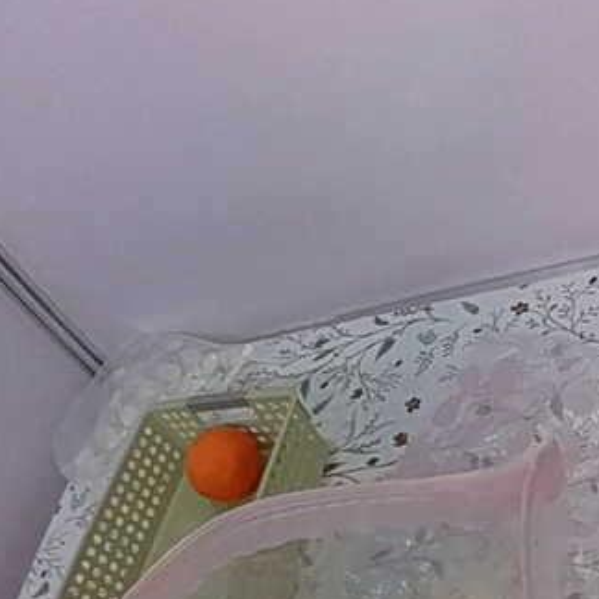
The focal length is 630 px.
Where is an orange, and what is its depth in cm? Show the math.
Pixel: (224, 457)
Endpoints: (223, 427), (223, 501)
Size in the image = 501 - 427 = 74 px
True size ≈ 7.2 cm
Distance from the camera = focal length · true size / size in the image = 630 · 7.2 / 74 = 61.3 cm
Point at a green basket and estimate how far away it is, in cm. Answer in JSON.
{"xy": [100, 572], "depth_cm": 57.5}
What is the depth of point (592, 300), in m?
0.57
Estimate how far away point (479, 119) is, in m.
0.54
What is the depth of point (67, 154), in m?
0.66
